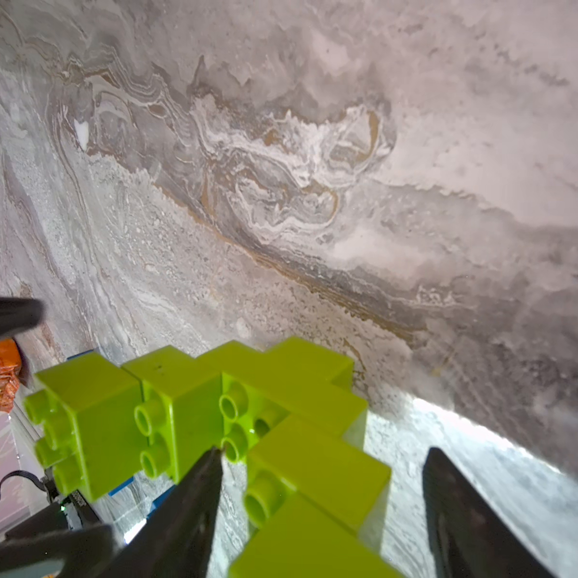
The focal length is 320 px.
Q: Looking at the image, is the lime-green lego at pixel (93, 442) situated on the gripper's left or right?
(a) right
(b) left
A: b
Q: Tell me whether the lime-green lego at pixel (93, 442) is above or below the gripper axis in the wrist view, and how far.
A: Up: 2 millimetres.
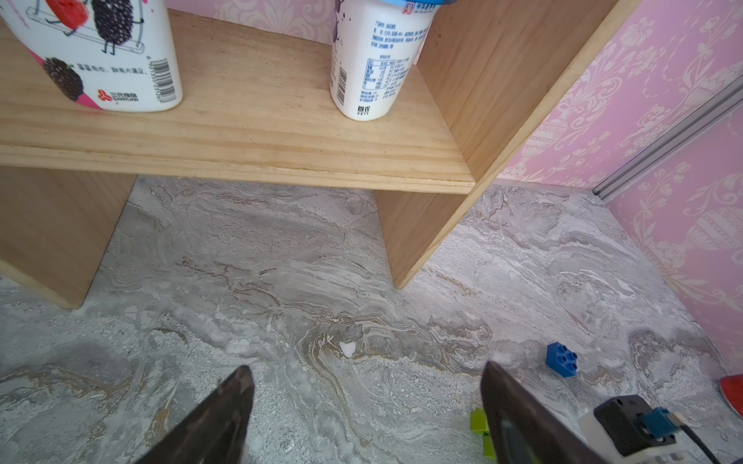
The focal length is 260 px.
Q: Looking at the image, is the blue brick at pixel (561, 358) situated on the gripper's left or right?
(a) left
(b) right
A: b
